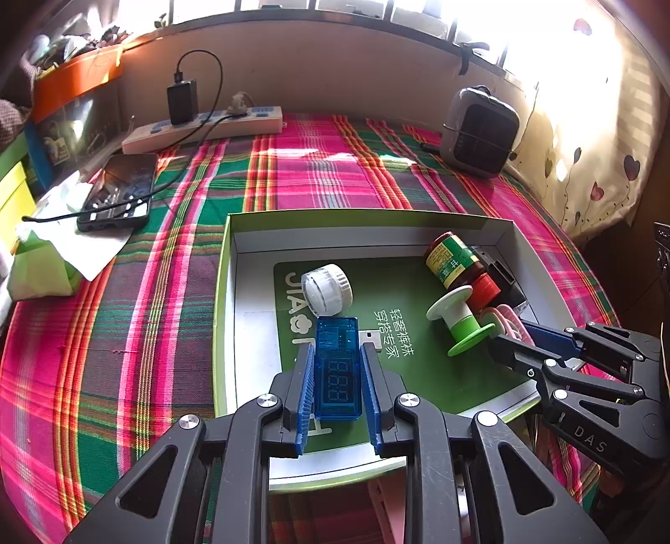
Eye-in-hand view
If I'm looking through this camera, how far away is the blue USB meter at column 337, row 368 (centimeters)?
From the look of it, the blue USB meter at column 337, row 368 is 11.6 cm from the camera.

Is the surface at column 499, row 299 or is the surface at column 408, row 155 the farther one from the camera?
Of the surface at column 499, row 299 and the surface at column 408, row 155, the one farther from the camera is the surface at column 408, row 155.

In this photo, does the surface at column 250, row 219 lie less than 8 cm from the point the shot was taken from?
nope

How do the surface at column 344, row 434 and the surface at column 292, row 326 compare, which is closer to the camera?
Comparing the surface at column 344, row 434 and the surface at column 292, row 326, the smaller distance from the camera belongs to the surface at column 344, row 434.

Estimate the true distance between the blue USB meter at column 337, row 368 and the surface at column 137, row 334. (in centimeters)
The real-world distance between the blue USB meter at column 337, row 368 and the surface at column 137, row 334 is approximately 12.3 cm.

